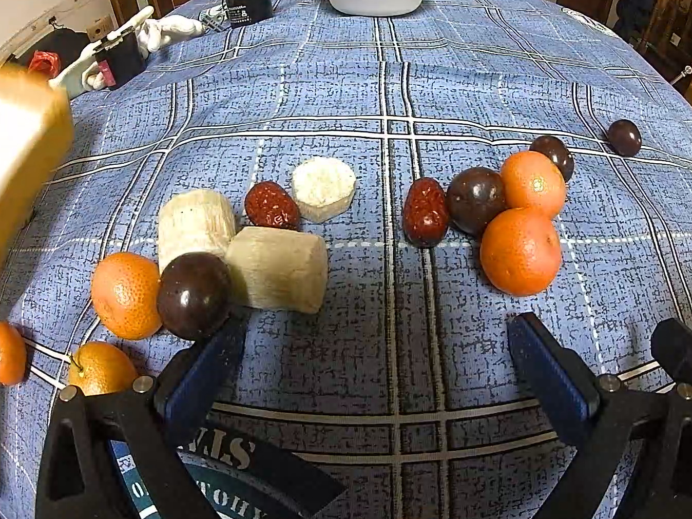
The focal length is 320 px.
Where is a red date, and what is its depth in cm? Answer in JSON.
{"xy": [425, 223], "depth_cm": 12.0}
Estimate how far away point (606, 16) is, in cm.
290.7
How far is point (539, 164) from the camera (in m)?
0.121
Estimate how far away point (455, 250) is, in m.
0.130
